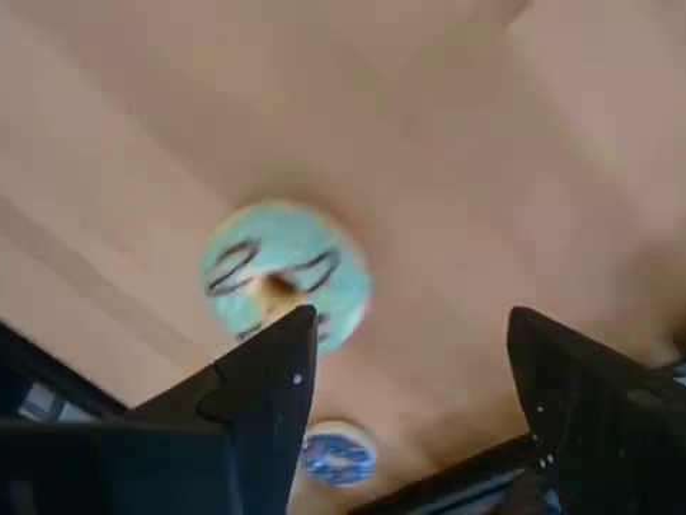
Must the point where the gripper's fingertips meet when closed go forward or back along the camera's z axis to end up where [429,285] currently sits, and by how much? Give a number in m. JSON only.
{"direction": "forward", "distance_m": 0.098}

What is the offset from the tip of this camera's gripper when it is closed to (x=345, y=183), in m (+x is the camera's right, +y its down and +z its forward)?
(-0.016, -0.049, 0.087)

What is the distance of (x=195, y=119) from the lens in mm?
199

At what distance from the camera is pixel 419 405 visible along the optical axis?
9.58 inches

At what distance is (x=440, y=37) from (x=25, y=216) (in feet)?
0.734

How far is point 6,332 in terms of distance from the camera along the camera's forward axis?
0.292 metres

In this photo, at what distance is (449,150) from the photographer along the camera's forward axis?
6.94 inches

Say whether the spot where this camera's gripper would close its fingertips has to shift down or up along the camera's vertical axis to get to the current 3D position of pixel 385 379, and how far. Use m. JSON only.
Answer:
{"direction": "down", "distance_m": 0.045}

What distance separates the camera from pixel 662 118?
0.152 metres

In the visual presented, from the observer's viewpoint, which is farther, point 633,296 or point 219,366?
point 633,296

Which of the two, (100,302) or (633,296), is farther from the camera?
(100,302)

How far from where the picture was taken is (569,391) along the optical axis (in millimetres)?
79

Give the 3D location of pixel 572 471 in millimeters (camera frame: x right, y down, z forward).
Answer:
(41, 38, 79)

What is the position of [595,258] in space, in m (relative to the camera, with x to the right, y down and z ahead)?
(0.102, 0.000, 0.181)

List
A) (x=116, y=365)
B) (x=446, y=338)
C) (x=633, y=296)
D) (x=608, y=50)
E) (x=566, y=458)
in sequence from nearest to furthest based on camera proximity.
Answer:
(x=566, y=458) < (x=608, y=50) < (x=633, y=296) < (x=446, y=338) < (x=116, y=365)

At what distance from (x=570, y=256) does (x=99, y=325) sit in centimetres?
25.5

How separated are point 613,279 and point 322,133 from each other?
0.436ft

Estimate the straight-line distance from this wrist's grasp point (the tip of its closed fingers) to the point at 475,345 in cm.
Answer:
11.9

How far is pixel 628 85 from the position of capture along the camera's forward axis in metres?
0.150

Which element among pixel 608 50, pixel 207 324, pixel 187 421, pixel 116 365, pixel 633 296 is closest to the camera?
pixel 187 421

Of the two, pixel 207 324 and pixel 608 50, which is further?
pixel 207 324

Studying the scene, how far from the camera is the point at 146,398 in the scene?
301mm

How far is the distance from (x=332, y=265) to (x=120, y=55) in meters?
0.123

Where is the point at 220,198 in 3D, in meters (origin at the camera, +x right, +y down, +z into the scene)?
(-0.055, -0.027, 0.215)

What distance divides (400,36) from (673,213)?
0.120m

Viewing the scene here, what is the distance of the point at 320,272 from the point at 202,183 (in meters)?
0.066

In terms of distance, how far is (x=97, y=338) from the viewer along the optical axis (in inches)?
11.18
